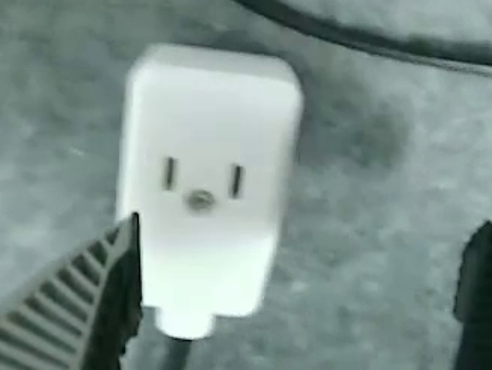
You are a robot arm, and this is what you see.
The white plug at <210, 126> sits 12.6 cm from the camera.
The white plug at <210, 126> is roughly 3.2 cm across.
